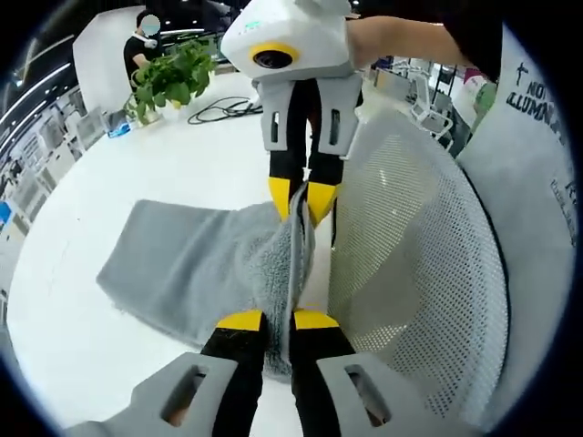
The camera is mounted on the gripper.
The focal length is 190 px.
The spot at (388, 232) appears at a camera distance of 21 cm.
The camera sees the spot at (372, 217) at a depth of 24 cm.
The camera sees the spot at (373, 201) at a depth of 25 cm.
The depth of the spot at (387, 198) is 23 cm.
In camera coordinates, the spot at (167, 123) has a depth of 57 cm.
